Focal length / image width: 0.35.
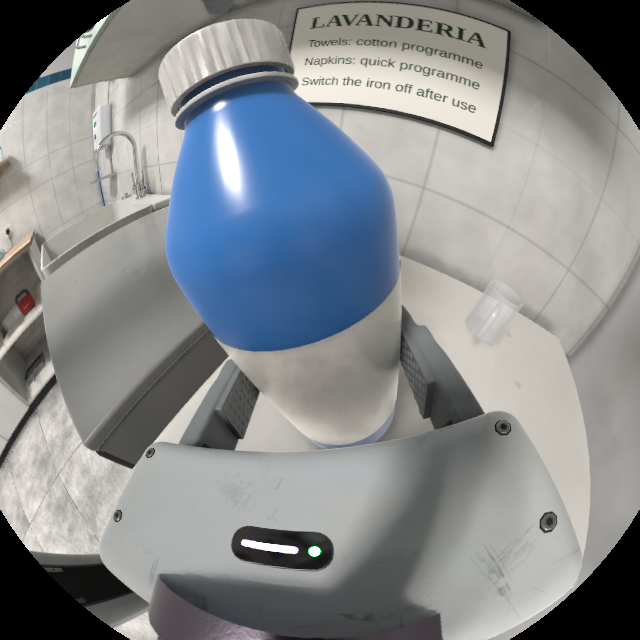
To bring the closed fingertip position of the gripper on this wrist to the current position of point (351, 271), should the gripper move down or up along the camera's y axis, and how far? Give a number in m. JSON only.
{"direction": "up", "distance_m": 0.017}

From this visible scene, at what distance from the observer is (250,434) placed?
0.549 feet

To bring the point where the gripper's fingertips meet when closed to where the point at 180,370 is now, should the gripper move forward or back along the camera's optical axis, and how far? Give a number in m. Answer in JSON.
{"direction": "forward", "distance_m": 0.090}

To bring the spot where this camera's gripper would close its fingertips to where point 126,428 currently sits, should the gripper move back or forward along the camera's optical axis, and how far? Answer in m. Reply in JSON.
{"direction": "forward", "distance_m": 0.018}

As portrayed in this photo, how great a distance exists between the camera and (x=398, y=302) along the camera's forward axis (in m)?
0.074

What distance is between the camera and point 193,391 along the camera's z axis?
273 mm

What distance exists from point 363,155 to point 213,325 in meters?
0.062

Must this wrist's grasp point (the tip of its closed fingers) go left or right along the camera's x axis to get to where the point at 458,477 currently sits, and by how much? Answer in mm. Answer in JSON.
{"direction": "right", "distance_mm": 21}

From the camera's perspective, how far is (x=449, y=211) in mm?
371

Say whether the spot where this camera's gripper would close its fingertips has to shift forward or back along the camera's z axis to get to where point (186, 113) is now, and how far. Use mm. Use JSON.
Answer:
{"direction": "back", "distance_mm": 113}

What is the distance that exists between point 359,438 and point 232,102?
15.7cm

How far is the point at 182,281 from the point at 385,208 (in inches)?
2.13

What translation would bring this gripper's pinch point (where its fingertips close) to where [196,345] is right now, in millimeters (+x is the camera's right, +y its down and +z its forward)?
(-160, 26, 106)

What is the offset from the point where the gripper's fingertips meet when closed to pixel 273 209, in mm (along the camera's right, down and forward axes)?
(-13, -27, -109)

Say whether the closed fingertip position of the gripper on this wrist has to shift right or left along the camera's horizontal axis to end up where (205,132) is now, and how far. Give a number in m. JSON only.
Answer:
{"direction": "left", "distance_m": 0.031}

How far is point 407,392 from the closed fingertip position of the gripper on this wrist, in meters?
0.131

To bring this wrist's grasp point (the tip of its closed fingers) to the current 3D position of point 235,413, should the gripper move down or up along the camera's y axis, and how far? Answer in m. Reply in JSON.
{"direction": "down", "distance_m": 0.036}

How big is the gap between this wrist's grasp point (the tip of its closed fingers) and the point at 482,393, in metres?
0.227

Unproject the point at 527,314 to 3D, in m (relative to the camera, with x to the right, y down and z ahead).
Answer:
(0.520, -0.014, 0.391)

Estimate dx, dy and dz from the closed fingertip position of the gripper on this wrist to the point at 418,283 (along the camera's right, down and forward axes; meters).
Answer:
(0.172, -0.072, 0.225)
